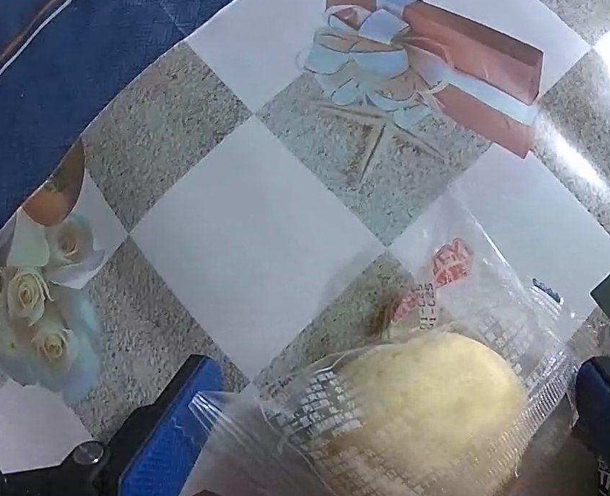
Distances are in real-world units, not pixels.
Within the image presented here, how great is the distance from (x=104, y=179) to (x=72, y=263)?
3.4 cm

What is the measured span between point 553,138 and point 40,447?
23.2cm

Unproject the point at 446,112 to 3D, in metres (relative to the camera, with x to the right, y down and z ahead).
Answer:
(0.049, -0.048, 0.146)

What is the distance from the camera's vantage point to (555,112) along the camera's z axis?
5.62 inches

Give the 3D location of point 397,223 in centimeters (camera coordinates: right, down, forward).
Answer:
(3.0, -0.8, 14.2)

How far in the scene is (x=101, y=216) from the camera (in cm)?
15.5

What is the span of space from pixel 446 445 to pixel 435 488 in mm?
11

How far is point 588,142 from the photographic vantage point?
13.9 cm

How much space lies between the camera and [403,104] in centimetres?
14.8

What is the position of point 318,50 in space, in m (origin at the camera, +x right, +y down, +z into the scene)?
(0.003, -0.074, 0.156)

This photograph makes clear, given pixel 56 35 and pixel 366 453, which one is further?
pixel 56 35

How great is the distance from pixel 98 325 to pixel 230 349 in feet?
0.170

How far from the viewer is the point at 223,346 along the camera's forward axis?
5.60 inches

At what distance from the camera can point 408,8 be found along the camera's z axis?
0.155m

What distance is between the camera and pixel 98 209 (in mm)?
156

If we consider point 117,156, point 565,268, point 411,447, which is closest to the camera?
point 411,447

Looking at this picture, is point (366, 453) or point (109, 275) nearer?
point (366, 453)

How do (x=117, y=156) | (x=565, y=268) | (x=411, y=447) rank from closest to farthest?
(x=411, y=447) → (x=565, y=268) → (x=117, y=156)

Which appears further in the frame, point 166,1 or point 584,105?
point 166,1

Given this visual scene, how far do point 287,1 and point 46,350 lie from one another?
0.166 metres

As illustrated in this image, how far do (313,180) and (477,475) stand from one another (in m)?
0.103

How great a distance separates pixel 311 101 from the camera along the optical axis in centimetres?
15.3

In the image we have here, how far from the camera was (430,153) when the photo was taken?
0.474ft
